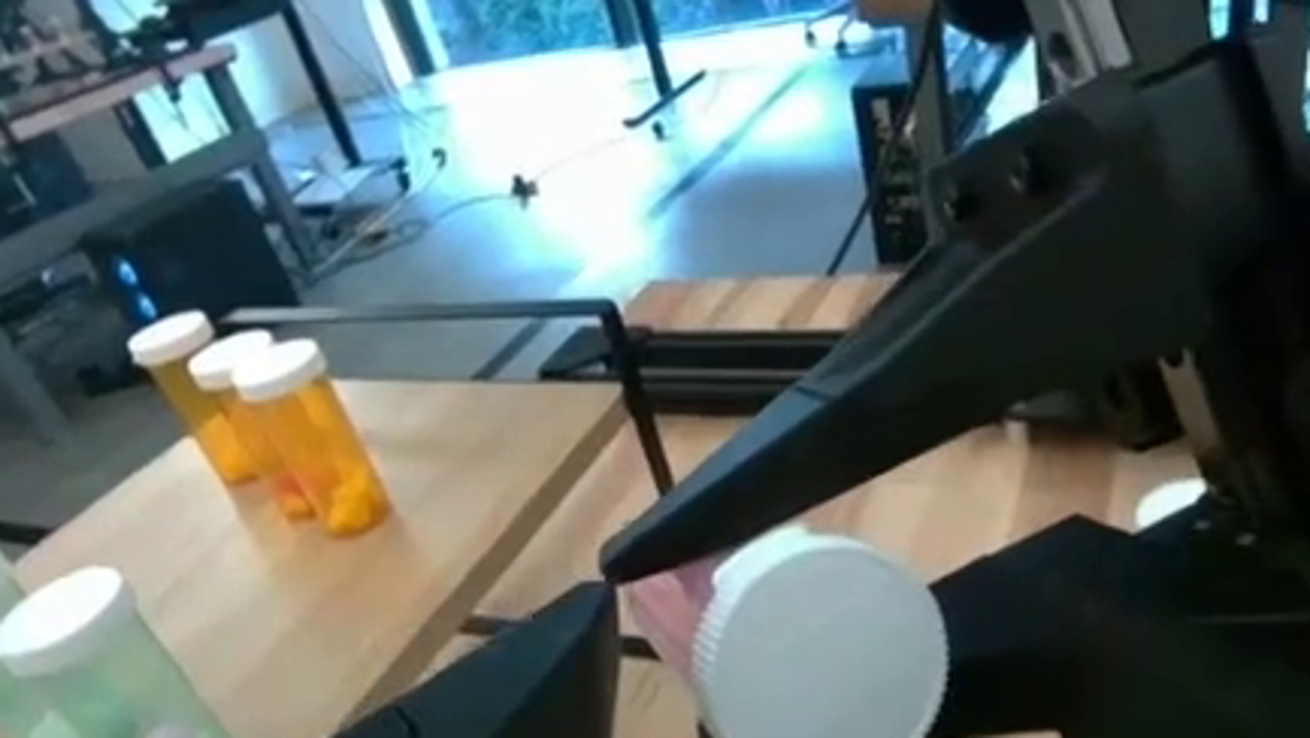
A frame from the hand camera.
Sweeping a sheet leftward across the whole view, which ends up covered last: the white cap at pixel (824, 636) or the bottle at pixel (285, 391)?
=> the bottle
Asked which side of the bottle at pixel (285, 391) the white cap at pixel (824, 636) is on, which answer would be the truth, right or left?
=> right
